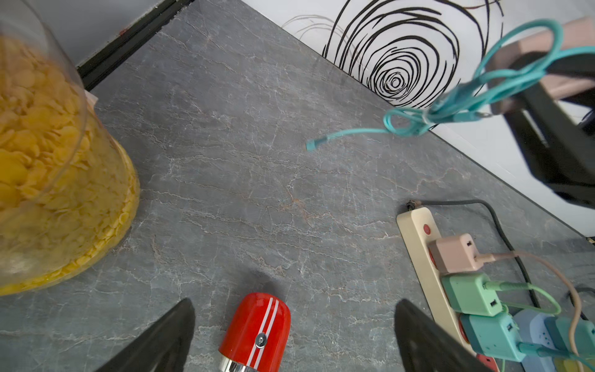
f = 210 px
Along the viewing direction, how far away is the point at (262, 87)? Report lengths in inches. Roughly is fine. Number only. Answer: 13
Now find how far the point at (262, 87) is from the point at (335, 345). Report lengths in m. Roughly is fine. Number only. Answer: 0.34
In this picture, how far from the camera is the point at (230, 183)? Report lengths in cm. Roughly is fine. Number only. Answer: 25
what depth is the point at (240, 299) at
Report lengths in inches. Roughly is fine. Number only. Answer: 9
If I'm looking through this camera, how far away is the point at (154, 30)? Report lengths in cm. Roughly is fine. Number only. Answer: 29
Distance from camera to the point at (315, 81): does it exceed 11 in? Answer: yep
